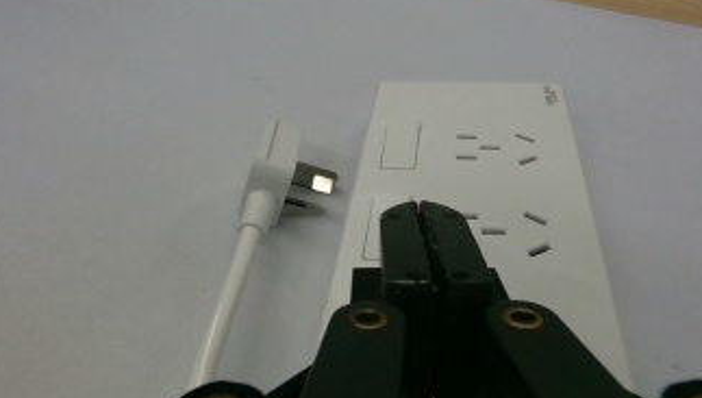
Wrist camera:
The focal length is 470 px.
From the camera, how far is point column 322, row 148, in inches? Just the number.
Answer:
9.2
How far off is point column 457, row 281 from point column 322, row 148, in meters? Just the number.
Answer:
0.169
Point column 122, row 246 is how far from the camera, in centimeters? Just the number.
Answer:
20.3
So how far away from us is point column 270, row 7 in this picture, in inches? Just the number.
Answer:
14.2
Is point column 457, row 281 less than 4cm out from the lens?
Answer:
No
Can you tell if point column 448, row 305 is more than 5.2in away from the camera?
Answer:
No
